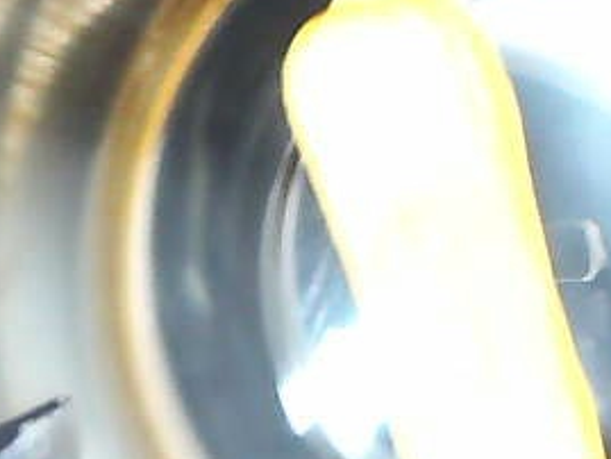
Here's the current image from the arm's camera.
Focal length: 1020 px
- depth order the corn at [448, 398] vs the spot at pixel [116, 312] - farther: The spot at pixel [116, 312].
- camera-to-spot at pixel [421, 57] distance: 17.8cm.
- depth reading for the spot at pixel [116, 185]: 22.4cm.
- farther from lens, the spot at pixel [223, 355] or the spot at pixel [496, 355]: The spot at pixel [223, 355].
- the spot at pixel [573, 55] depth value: 23.7cm.
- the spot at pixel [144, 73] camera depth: 22.3cm.
